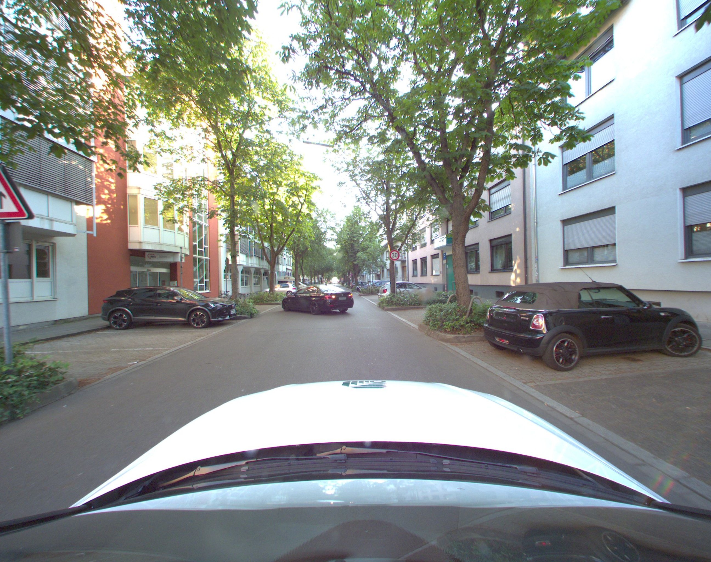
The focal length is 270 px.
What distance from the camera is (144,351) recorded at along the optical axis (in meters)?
6.42

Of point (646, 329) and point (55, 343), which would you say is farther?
point (55, 343)

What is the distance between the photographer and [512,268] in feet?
45.6

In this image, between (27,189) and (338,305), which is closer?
(27,189)

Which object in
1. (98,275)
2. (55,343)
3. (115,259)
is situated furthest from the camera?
(115,259)

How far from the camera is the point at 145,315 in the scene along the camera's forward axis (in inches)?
373

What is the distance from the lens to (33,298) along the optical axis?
368 inches

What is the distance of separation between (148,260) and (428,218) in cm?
1579

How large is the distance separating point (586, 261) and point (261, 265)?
3152 cm

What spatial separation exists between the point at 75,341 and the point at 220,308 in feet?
12.6

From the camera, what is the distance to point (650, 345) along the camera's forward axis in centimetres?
473

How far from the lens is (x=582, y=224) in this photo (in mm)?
10035

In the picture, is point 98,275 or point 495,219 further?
point 495,219

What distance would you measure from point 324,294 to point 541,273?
32.3 ft

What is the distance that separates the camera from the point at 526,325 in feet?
15.2

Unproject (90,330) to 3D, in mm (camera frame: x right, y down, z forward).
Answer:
(-9042, 1700, 8928)

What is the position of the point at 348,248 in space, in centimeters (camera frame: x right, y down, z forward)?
(-177, -457, 4026)

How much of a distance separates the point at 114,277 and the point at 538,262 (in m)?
20.1

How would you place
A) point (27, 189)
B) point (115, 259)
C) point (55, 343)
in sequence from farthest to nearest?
point (115, 259)
point (55, 343)
point (27, 189)

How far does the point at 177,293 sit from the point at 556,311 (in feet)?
37.9

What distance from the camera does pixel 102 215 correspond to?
490 inches

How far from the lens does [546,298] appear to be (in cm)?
469

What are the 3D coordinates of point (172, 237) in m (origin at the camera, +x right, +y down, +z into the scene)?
(-11.02, -2.43, 15.57)
